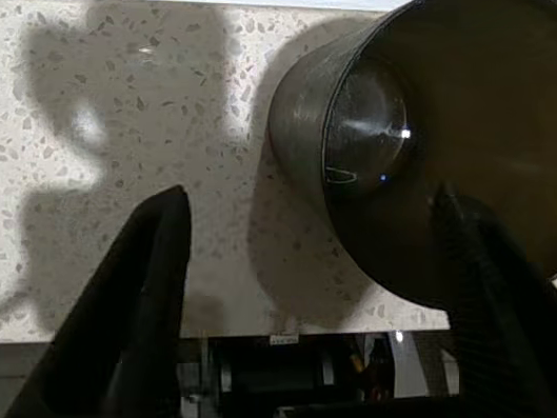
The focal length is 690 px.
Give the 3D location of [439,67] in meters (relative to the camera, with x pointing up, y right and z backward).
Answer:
(0.046, 0.052, -0.227)

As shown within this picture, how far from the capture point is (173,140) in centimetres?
25.6

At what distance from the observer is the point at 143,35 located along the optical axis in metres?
0.248

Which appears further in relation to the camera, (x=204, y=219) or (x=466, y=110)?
(x=204, y=219)

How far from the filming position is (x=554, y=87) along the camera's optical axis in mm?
179

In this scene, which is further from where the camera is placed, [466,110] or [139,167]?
[139,167]

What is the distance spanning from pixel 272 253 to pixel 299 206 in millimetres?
21

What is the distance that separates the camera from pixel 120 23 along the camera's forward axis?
246mm

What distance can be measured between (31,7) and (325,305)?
0.157 metres

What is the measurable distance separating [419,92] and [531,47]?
0.079 metres

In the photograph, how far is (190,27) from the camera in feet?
0.823

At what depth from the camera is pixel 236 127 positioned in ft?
0.852

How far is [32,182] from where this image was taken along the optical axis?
249 millimetres

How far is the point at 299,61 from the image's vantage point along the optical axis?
0.245 metres

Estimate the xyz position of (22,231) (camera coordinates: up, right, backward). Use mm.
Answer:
(-8, -96, -252)

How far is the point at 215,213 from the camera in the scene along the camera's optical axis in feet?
0.865

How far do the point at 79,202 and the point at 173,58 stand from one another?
64 mm

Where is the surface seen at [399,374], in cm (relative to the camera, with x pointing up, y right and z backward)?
(-23.5, 17.0, -96.1)

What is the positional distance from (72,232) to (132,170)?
0.033m

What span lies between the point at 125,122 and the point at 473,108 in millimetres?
122
